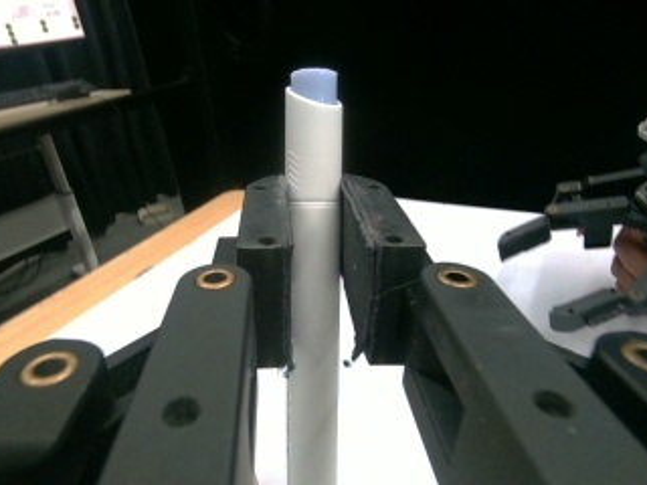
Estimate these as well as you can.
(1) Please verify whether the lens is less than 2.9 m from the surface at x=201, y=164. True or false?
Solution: true
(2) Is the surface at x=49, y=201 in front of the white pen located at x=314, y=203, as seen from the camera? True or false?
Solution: false
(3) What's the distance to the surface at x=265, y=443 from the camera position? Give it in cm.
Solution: The depth is 27.5 cm.
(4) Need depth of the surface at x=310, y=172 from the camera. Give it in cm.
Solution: Maybe 9.8 cm.
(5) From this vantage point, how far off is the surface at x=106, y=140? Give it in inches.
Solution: Maybe 77.3 in.
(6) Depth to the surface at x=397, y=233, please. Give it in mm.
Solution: Approximately 86 mm.
